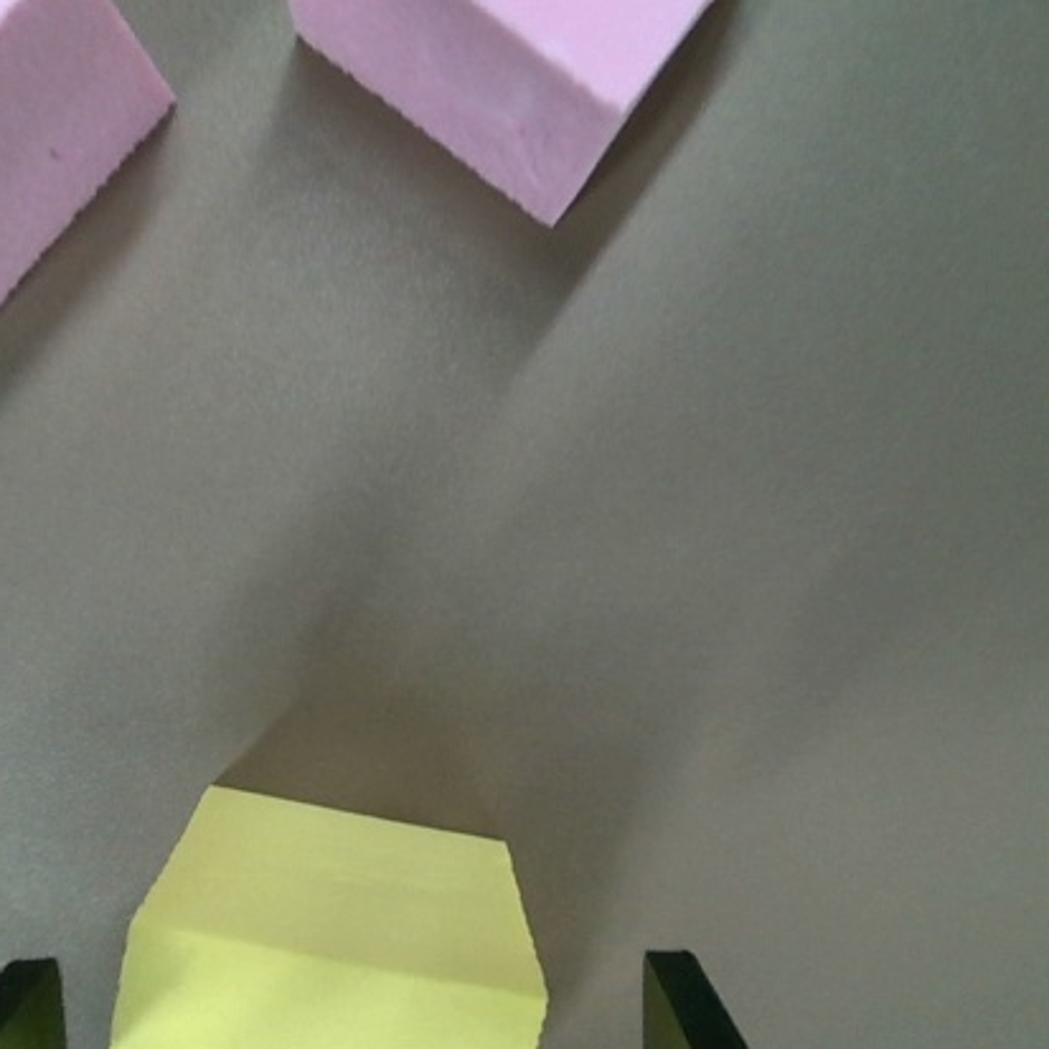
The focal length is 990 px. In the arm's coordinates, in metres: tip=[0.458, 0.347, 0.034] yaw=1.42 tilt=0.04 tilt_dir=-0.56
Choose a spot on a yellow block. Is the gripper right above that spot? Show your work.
Yellow block: at (328, 1019)
Where the gripper would land: (355, 971)
Error right in the image ≈ -0.002 m
Error up in the image ≈ 0.007 m, after correcting for the viewing angle (in raw pixels, the point is below the landing spot)
Image right, in the arm's axes = (cos(yaw), sin(yaw)) = (cos(1.42), sin(1.42)) = (0.150, 0.989)
Image up, in the arm's axes = (-sin(yaw), cos(yaw)) = (-0.989, 0.150)
Move = error right × image right + error up × image up = -0.002 × (0.150, 0.989) + 0.007 × (-0.989, 0.150) = (-0.007, -0.001) m
Goal = tip + move = (0.458, 0.347) + (-0.007, -0.001) = (0.451, 0.346) m
Distance to move = √((-0.007)² + (-0.001)²) = 0.007 m
Lined up (within 0.02 m)? 0.007 < 0.02, so yes
